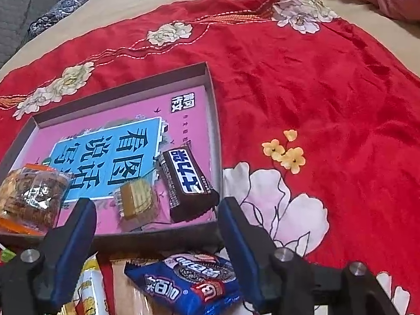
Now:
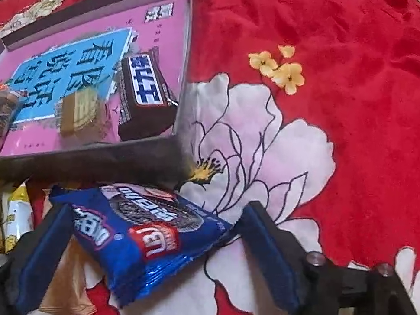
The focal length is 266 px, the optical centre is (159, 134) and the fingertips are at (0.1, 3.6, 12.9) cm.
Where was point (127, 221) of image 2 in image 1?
[189, 282]
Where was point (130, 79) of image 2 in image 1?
[174, 172]
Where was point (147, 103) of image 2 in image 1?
[192, 192]
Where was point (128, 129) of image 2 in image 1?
[177, 211]
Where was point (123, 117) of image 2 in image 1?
[173, 203]
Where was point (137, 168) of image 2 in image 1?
[189, 241]
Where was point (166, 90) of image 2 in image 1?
[204, 181]
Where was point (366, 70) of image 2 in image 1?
[353, 144]
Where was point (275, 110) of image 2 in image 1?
[285, 188]
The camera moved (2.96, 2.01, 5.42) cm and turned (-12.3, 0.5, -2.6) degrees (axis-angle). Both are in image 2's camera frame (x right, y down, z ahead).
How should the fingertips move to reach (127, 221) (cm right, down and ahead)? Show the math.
Match in image 1: (189, 282)
Lens distortion: too large to triangulate
Estimated depth ≈ 10.1 cm
Right of the camera ≈ -1.3 cm
Down from the camera ≈ 3.5 cm
Offset = (right, down, depth) − fingertips = (-1.3, 3.5, 10.1) − (0.1, 3.6, 12.9) = (-1.4, -0.1, -2.8) cm
If I closed now, would that point be between the fingertips? maybe
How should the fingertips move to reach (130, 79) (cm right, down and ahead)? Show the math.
Match in image 1: (174, 172)
Lens distortion: small
With the camera's turn undone = (174, 172) rotated by (12.3, -0.5, 2.6) degrees = (171, 115)
Disparity in x = 171 − 130 = 41 px
Pixels from centre = 171 − 159 = 12 px
Depth = (focal length × move right − pixels from centre × move ahead) / disparity = (266 × 2.96 − 12 × 5.42) / 41 = (787.36 − 65.04) / 41 = 722.32 / 41 = 17.6 cm
Right of the camera = (x − centre x) × depth / focal length = (130 − 159) × 17.6 / 266 = -1.9 cm
Down from the camera = (y − centre y) × depth / focal length = (79 − 134) × 17.6 / 266 = -3.6 cm
Offset = (right, down, depth) − fingertips = (-1.9, -3.6, 17.6) − (0.1, 3.6, 12.9) = (-2.0, -7.2, 4.7) cm
If I closed now, would that point be between the fingertips? no
